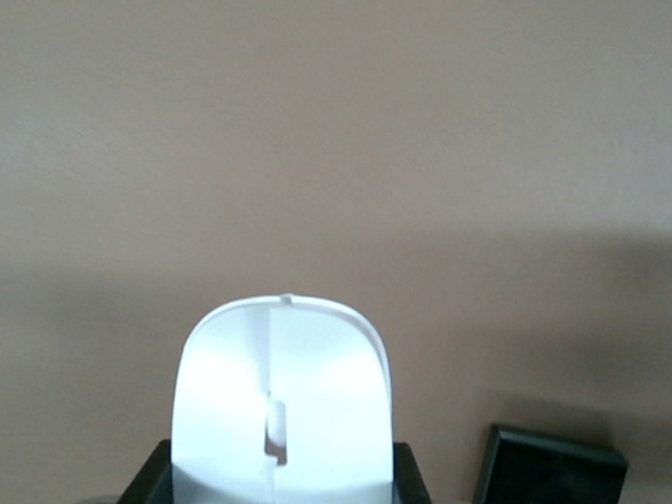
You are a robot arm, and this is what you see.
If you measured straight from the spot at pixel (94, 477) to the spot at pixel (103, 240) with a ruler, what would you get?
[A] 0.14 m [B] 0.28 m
A

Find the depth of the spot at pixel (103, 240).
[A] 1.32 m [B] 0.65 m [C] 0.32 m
C

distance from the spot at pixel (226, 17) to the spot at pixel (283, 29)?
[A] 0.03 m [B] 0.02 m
A

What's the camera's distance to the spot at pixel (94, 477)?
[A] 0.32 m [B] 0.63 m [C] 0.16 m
A

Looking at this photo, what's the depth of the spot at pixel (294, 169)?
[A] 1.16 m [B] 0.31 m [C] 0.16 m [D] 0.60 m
B

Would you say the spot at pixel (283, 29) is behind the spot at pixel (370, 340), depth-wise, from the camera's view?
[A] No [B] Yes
B

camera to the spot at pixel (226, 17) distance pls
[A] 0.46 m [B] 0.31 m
B

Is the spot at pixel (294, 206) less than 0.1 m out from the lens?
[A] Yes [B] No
B

